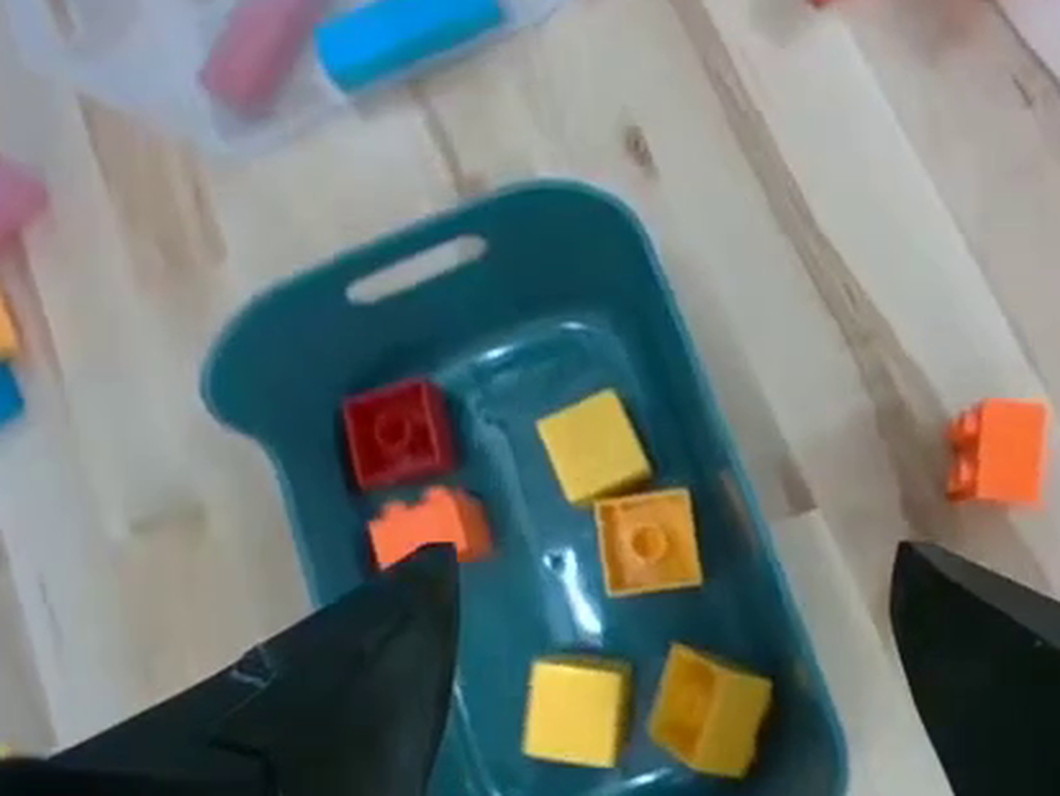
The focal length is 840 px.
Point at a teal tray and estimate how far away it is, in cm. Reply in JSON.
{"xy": [545, 322], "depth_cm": 31.4}
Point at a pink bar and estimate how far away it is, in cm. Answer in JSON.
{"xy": [1, 196], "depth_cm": 35.4}
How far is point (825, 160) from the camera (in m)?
0.315
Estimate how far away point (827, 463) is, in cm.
29.9
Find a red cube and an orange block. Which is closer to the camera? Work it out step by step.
Red cube: at (401, 448), depth ≈ 29.8 cm
Orange block: at (999, 432), depth ≈ 26.1 cm
Depths: 26.1 < 29.8
Closer: orange block
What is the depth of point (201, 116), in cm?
36.0
